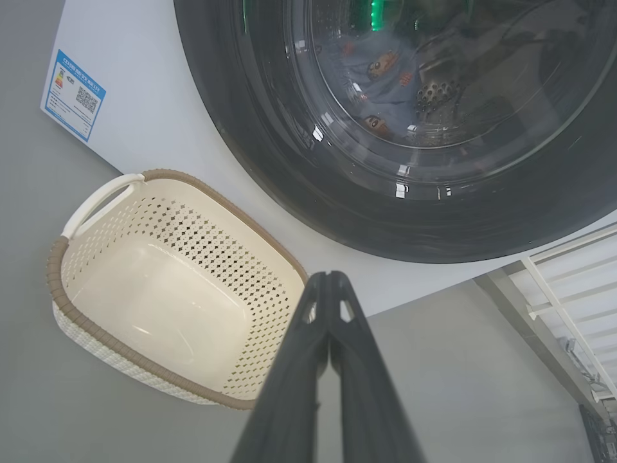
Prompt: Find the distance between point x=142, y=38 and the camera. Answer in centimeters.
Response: 33.1

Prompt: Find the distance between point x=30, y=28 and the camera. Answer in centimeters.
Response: 48.7

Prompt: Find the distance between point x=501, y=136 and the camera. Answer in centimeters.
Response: 32.4

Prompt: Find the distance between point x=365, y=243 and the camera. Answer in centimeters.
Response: 38.3

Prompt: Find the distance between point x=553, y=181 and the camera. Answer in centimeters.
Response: 27.7

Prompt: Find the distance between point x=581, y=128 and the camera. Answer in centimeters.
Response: 25.5

